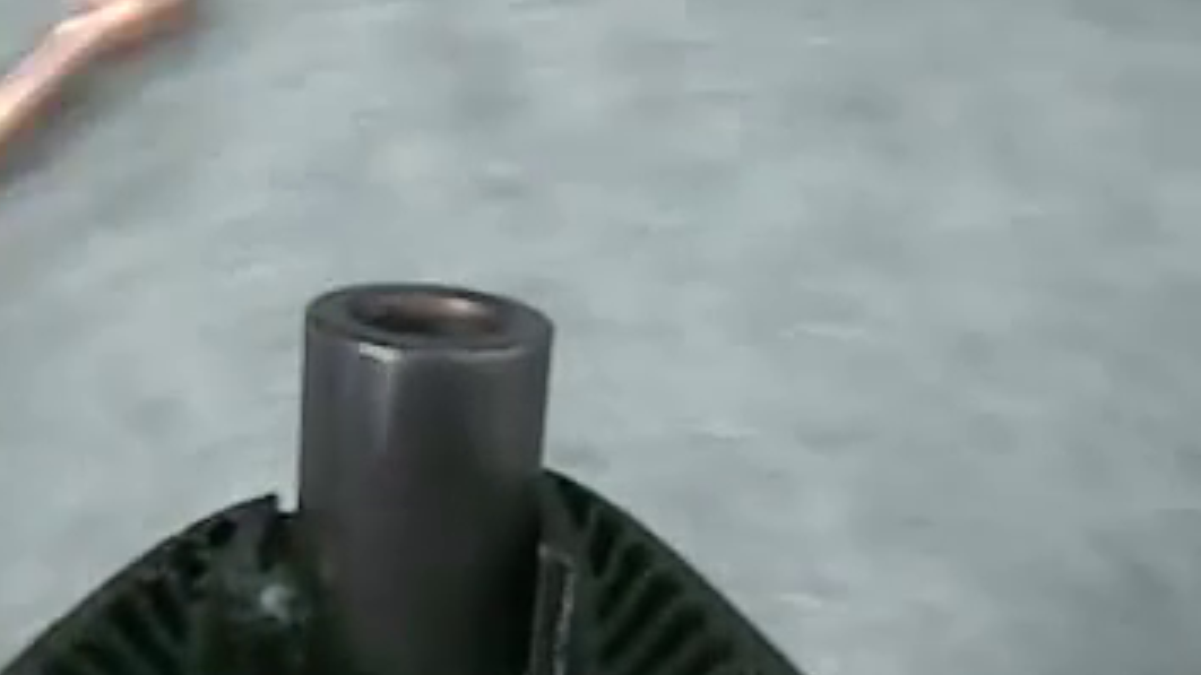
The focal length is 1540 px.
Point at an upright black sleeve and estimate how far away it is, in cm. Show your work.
Location: (422, 422)
Edges: (292, 531), (536, 545)
Size in pixels = √((536 − 292)² + (545 − 531)²) = 244 px
True size ≈ 1.9 cm
Distance = focal length × true size / size in pixels = 1540 × 1.9 / 244 = 12.0 cm
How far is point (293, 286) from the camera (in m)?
0.263
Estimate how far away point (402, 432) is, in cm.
11.4
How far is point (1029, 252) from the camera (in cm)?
25.6
